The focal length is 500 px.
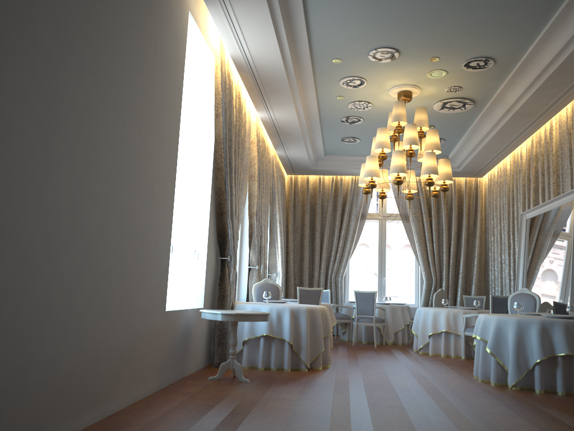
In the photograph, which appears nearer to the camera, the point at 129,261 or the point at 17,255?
the point at 17,255

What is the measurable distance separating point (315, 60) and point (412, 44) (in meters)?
1.37

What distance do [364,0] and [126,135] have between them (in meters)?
3.26

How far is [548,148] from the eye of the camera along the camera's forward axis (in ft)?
28.6

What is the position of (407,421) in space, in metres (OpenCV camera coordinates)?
(0.99, 1.69, 4.08)

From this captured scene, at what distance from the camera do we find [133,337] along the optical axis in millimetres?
4265

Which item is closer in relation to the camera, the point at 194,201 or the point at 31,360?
the point at 31,360

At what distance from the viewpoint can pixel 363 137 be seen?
1057cm

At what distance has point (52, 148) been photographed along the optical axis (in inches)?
119

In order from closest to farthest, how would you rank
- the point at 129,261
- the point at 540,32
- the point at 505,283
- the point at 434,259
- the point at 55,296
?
the point at 55,296 < the point at 129,261 < the point at 540,32 < the point at 505,283 < the point at 434,259

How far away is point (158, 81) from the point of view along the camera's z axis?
469cm

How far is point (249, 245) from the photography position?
9.22 meters

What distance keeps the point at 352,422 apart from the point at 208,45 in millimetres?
4735

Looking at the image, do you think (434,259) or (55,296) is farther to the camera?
(434,259)

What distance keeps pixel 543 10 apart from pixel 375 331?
6.97m

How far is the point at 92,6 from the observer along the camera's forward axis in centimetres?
346

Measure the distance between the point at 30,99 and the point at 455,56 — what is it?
5.76m

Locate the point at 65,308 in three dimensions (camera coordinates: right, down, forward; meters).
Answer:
(-1.44, 0.60, 3.22)

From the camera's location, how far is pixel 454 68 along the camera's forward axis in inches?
284

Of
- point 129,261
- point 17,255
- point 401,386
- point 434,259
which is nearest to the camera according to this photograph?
point 17,255

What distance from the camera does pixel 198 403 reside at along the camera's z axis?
4397 mm

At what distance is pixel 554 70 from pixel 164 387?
624 centimetres

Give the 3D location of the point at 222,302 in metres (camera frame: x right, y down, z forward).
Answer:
(-0.87, 1.17, 6.74)
